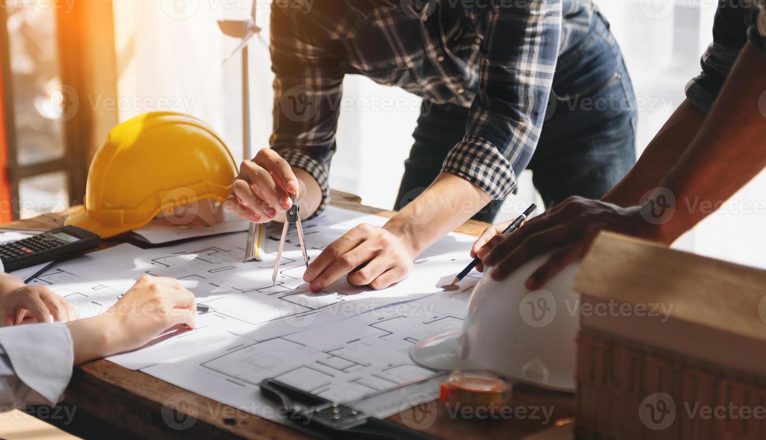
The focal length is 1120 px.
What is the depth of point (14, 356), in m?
1.183
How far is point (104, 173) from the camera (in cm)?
166.9
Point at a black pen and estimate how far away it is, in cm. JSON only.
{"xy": [505, 231], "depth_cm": 154.1}
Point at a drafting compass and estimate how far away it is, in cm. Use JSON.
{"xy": [288, 221], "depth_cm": 155.2}
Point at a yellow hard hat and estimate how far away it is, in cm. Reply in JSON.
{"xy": [152, 172], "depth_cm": 167.3}
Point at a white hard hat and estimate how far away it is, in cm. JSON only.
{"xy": [513, 331], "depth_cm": 117.5}
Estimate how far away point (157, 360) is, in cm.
123.4
